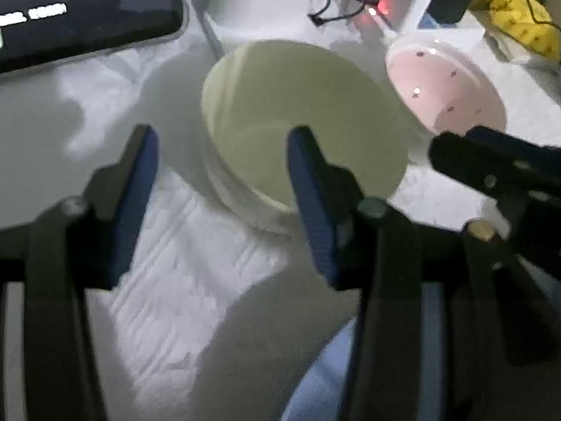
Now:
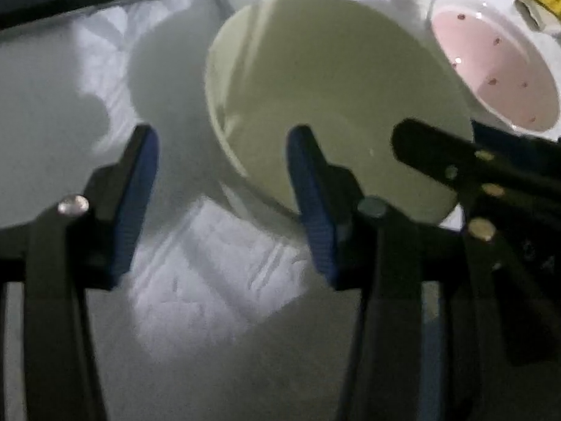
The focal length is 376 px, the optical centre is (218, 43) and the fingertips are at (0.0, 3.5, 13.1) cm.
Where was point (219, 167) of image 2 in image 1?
[215, 177]
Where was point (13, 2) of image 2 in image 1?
[48, 42]
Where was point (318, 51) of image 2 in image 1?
[290, 84]
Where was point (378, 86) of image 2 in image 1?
[341, 116]
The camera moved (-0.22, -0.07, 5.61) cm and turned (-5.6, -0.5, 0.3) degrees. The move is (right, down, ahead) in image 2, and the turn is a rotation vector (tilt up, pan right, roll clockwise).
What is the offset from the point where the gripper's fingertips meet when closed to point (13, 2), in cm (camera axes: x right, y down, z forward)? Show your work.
Same point in image 1: (48, 42)
Lens distortion: too large to triangulate
Depth by eye ≈ 18.7 cm
Right of the camera ≈ -11.4 cm
Down from the camera ≈ -2.3 cm
Offset = (right, down, depth) - fingertips = (-11.4, -2.3, 18.7) - (0.0, 3.5, 13.1) = (-11.4, -5.8, 5.6) cm
Between the fingers? no
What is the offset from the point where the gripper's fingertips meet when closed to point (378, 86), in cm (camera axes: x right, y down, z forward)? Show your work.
Same point in image 1: (341, 116)
Lens distortion: too large to triangulate
Depth by eye ≈ 18.2 cm
Right of the camera ≈ 8.3 cm
Down from the camera ≈ 2.2 cm
Offset = (right, down, depth) - fingertips = (8.3, 2.2, 18.2) - (0.0, 3.5, 13.1) = (8.3, -1.3, 5.1) cm
Between the fingers? no
